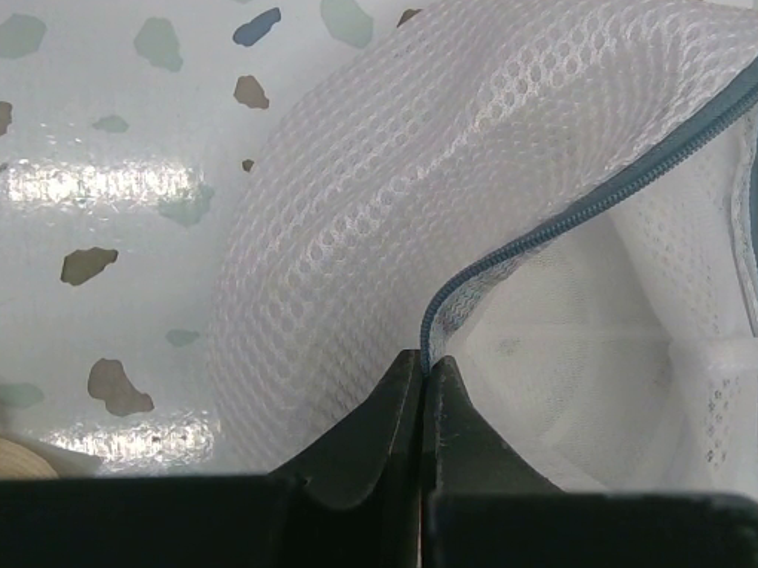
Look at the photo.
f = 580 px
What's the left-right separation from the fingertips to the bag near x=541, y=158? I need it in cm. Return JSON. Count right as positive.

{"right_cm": 2.9}

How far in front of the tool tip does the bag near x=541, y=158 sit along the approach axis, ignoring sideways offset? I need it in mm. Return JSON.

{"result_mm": 37}

